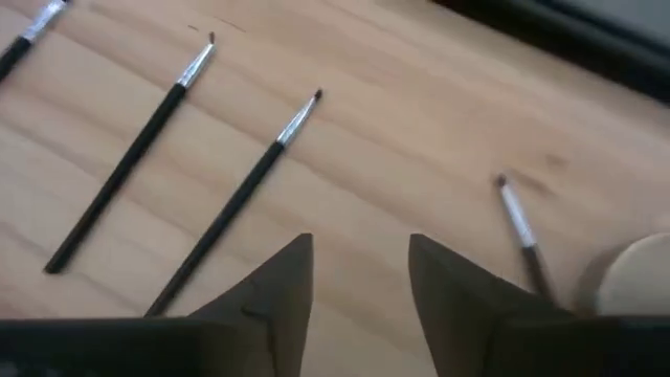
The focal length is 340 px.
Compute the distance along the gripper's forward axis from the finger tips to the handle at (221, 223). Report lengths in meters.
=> About 0.043 m.
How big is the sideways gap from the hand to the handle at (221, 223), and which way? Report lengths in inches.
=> Left 2.4 in.
